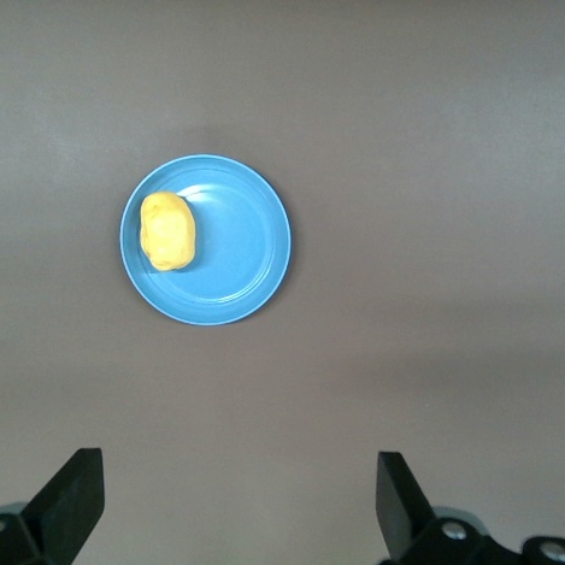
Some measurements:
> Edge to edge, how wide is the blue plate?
19.6 cm.
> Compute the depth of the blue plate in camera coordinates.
56.2 cm.
